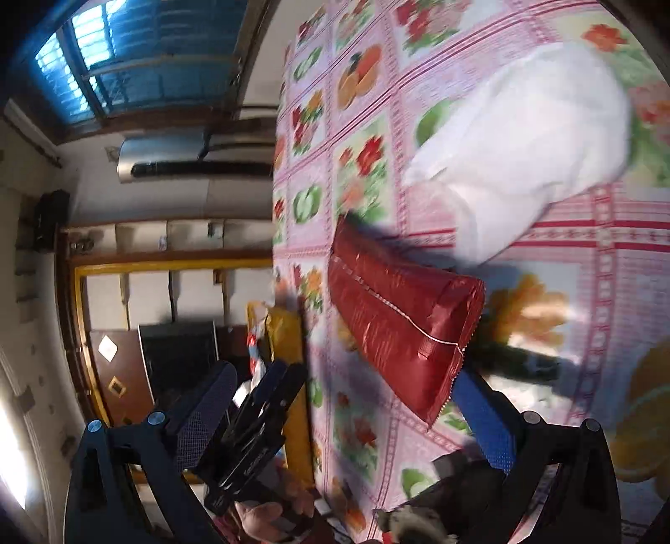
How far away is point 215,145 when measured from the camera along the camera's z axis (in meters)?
0.943

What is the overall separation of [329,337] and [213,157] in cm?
181.4

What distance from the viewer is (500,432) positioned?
0.060 meters

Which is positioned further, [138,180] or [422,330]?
[138,180]

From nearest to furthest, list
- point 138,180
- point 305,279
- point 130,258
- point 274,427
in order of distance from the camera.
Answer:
1. point 274,427
2. point 305,279
3. point 138,180
4. point 130,258

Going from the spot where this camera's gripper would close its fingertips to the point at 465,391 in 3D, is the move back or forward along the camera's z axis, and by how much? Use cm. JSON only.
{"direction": "back", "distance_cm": 4.0}

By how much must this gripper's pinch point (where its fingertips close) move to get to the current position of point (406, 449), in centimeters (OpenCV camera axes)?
(4.9, 8.8, 3.8)

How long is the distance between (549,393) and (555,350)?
21mm

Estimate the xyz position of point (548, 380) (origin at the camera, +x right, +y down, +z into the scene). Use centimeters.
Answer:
(9.1, 4.0, 8.0)

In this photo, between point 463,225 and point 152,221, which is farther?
point 152,221

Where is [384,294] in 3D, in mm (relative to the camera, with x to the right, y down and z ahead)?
(23, 4, 136)

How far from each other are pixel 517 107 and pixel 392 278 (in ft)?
0.333

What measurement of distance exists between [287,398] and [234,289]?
2.100 m

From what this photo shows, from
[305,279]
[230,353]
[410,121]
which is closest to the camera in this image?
[410,121]

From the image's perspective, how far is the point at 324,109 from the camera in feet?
0.881

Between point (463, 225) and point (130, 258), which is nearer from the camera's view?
point (463, 225)

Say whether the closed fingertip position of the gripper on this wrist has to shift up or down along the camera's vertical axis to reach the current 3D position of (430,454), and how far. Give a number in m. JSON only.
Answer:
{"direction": "down", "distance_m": 0.079}

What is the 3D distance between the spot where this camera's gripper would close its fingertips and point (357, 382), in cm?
11.5

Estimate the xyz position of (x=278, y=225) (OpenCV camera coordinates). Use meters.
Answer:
(-0.106, -0.105, 0.415)

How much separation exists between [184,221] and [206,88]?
1.088 meters

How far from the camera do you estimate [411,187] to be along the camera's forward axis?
0.156 meters

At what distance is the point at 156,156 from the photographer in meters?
1.302

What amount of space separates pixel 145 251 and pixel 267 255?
1112 mm

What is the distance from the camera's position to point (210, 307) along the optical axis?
2017mm

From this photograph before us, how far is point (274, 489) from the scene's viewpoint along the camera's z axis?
19.4cm

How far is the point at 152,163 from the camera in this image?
50.83 inches

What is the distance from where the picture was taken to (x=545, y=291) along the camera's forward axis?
84mm
